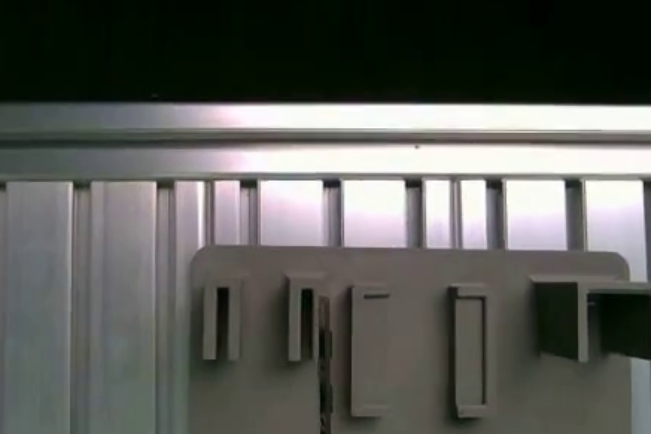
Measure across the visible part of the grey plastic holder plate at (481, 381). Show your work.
Real span ≈ 20.6 cm
Edge pixels: (189, 416), (628, 423)
Span in the image = √((628 − 189)² + (423 − 416)²) = 439 px
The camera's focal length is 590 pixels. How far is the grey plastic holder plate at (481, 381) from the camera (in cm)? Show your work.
Depth = focal length × real span ÷ span in the image = 590 × 20.6 ÷ 439 = 27.7 cm
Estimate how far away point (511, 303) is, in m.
0.28
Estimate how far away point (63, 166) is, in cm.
27.9
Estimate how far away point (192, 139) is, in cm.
28.3
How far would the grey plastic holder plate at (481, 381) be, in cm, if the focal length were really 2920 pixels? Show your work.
Depth = focal length × real span ÷ span in the image = 2920 × 20.6 ÷ 439 = 137.0 cm
